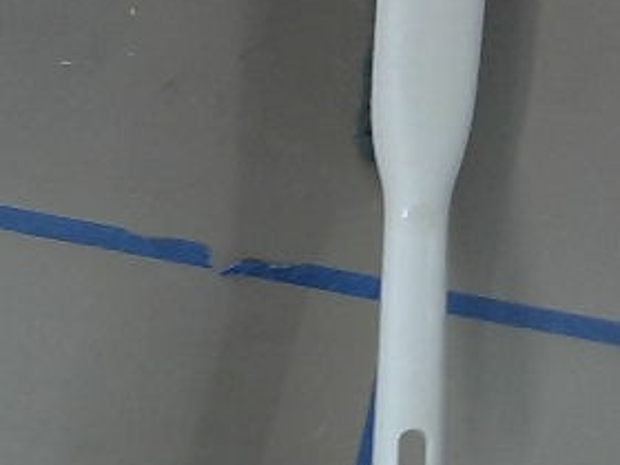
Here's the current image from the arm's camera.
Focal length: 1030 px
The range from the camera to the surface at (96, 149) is 417 mm.
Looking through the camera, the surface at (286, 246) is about 428 mm away.
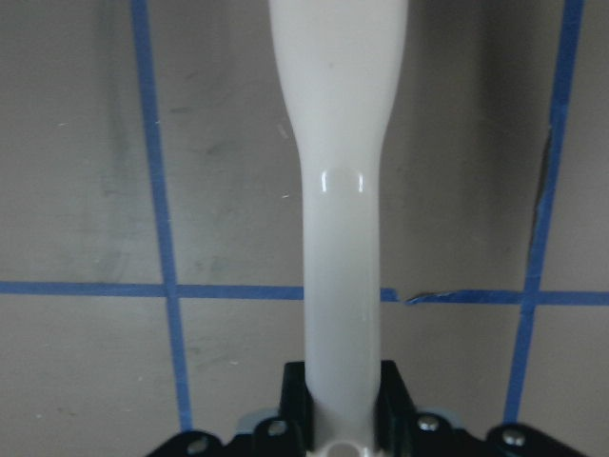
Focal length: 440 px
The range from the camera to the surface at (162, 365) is 325 mm.
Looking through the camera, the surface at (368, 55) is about 118 mm away.
